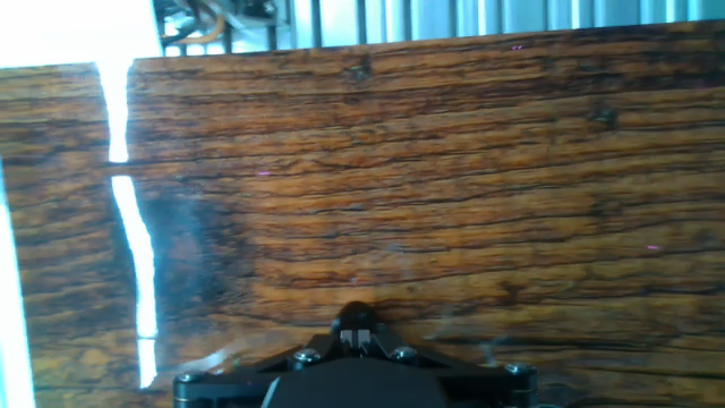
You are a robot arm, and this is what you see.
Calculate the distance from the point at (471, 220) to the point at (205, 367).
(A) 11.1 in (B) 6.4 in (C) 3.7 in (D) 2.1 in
(A)
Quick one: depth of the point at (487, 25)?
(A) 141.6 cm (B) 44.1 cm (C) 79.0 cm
(B)
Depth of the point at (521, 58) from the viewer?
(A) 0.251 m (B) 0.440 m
(B)
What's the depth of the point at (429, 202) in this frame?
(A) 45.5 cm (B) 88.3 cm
(A)
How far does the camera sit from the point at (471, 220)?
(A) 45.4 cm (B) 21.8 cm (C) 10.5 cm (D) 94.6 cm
(A)
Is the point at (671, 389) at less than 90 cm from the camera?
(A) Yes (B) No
(A)
